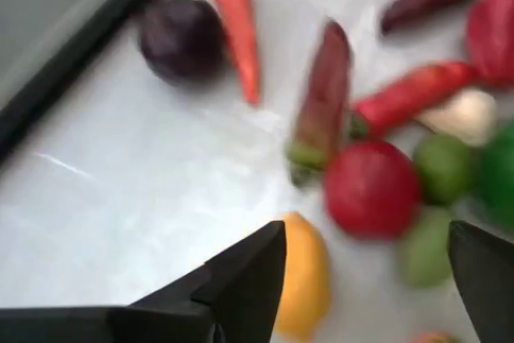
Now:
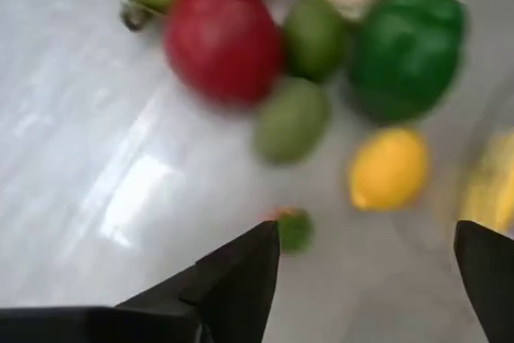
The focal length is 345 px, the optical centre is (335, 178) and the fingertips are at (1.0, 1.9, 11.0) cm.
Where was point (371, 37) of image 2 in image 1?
[502, 168]
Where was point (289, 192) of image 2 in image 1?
[437, 316]
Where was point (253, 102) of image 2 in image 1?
[397, 234]
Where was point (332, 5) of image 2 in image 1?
[459, 139]
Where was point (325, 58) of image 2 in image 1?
[457, 187]
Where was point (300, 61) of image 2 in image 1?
[433, 192]
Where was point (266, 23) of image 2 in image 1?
[405, 169]
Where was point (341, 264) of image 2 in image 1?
out of view
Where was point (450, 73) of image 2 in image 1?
out of view
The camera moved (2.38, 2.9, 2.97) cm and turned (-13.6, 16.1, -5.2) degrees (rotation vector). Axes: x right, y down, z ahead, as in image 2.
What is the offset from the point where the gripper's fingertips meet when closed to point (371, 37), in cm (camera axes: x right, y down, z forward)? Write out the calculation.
In image 1: (502, 168)
Lens distortion: small
Corrected for the turn = (502, 168) rotated by (13.6, -16.1, 5.2) degrees = (401, 98)
Parallax in y = 98 − 37 = 61 px
Pixels from centre = 98 − 178 = -80 px
Depth = (focal length × move down − pixels from centre × move ahead) / parallax = (345 × 2.9 − (-80) × 2.97) / 61 = (1000.5 − (-237.6)) / 61 = 1238.1 / 61 = 20.3 cm
Right of the camera = (x − centre x) × depth / focal length = (371 − 335) × 20.3 / 345 = 2.1 cm
Down from the camera = (y − centre y) × depth / focal length = (37 − 178) × 20.3 / 345 = -8.3 cm
From the fingertips = (right, down, depth) − fingertips = (2.1, -8.3, 20.3) − (1.0, 1.9, 11.0) = (1.1, -10.2, 9.3) cm
Between the fingers? no
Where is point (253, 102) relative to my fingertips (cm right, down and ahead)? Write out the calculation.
In image 1: (397, 234)
Lens distortion: small
Corrected for the turn = (397, 234) rotated by (13.6, -16.1, 5.2) degrees = (297, 152)
Parallax in y = 152 − 102 = 50 px
Pixels from centre = 152 − 178 = -26 px
Depth = (focal length × move down − pixels from centre × move ahead) / parallax = (345 × 2.9 − (-26) × 2.97) / 50 = (1000.5 − (-77.22)) / 50 = 1077.72 / 50 = 21.6 cm
Right of the camera = (x − centre x) × depth / focal length = (253 − 335) × 21.6 / 345 = -5.1 cm
Down from the camera = (y − centre y) × depth / focal length = (102 − 178) × 21.6 / 345 = -4.8 cm
From the fingertips = (right, down, depth) − fingertips = (-5.1, -4.8, 21.6) − (1.0, 1.9, 11.0) = (-6.1, -6.7, 10.6) cm
Between the fingers? no
